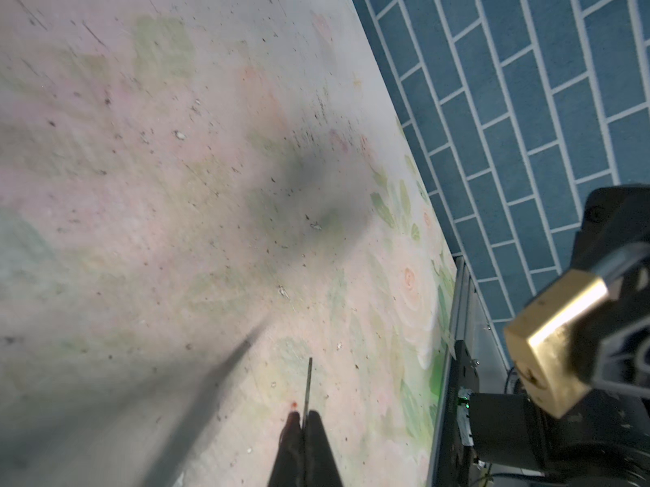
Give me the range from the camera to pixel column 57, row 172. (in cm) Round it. ~9 cm
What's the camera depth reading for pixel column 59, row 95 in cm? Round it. ~9 cm
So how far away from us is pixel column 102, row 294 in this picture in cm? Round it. ~9 cm
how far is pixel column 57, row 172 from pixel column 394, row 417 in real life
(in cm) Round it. ~25 cm
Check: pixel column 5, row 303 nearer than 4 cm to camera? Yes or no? No
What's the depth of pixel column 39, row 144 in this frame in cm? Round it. ~9 cm
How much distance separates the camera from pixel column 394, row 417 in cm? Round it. ~21 cm
